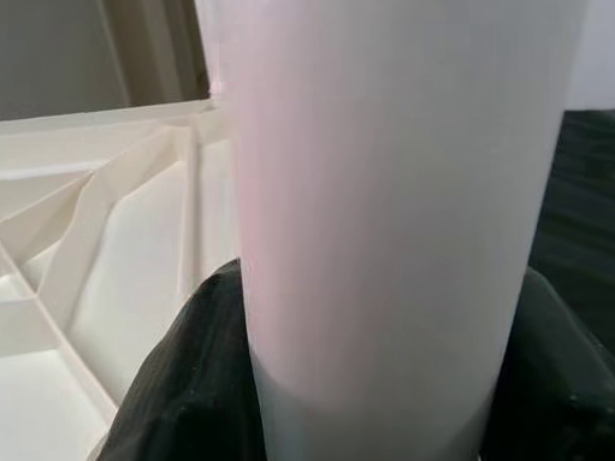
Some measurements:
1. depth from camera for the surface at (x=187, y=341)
Roughly 0.061 metres
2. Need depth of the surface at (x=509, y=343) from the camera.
Roughly 0.061 metres
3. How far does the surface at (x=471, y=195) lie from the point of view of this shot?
Roughly 0.052 metres
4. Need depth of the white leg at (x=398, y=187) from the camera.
Roughly 0.051 metres
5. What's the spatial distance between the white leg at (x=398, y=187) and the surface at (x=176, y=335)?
Roughly 0.035 metres
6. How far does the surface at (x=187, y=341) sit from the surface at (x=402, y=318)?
Roughly 0.027 metres
